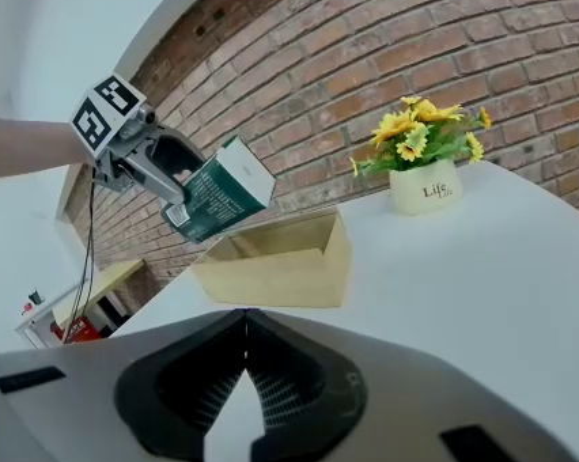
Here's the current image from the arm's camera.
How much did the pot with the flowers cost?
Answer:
I can't tell what it cost from the photo.
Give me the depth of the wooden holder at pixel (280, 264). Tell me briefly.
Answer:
Approximately 23.5 centimeters.
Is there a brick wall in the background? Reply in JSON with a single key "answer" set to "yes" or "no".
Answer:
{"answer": "yes"}
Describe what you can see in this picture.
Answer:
A gripper with black-and-white square markers holds a dark green box above an open tan box on a white table, with yellow flowers in a cream pot nearby and a brick wall behind.
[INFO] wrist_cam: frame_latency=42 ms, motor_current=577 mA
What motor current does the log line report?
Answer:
The log line reports a motor current of 577 mA.
